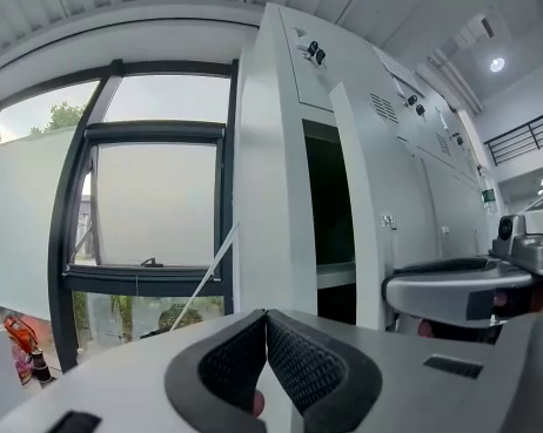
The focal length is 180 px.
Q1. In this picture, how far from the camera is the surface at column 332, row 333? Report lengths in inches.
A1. ~2.8 inches

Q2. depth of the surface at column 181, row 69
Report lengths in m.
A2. ~1.013 metres

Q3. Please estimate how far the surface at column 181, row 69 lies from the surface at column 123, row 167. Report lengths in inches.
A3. ~33.4 inches

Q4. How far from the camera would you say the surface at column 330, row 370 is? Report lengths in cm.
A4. ~5.2 centimetres

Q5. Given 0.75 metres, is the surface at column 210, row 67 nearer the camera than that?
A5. no

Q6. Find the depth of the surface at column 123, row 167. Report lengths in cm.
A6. ~83.5 centimetres

